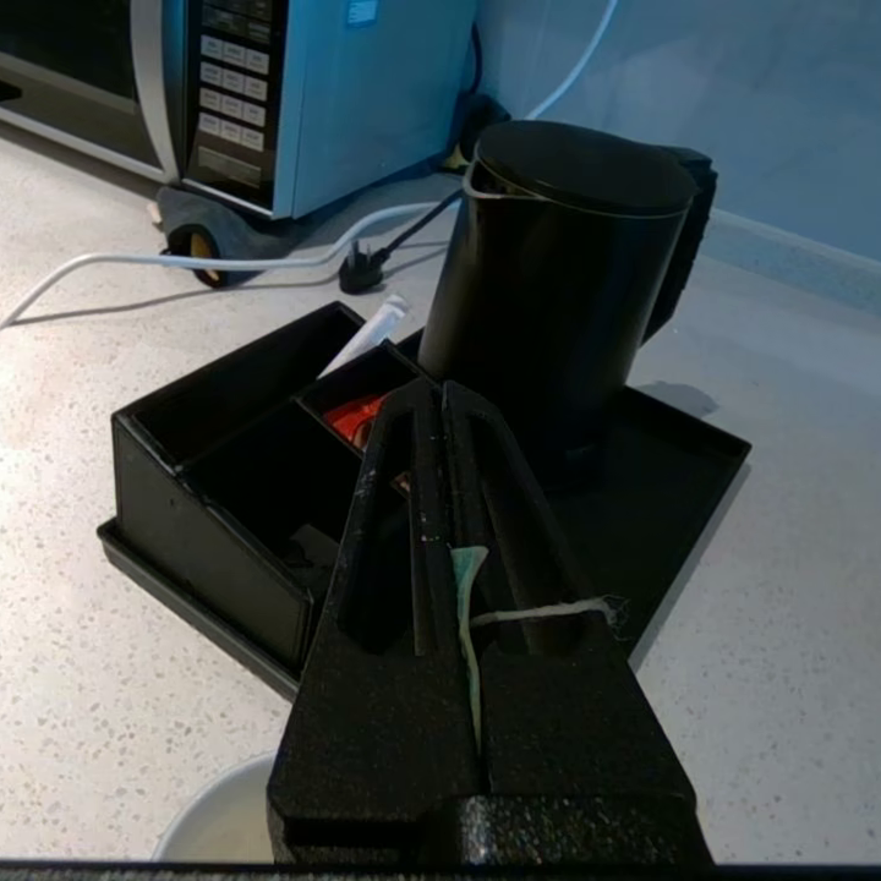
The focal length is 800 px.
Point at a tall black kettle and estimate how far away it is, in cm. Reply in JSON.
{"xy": [587, 203], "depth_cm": 38.3}
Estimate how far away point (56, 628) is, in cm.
36.9
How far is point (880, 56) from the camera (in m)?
0.707
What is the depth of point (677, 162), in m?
0.442
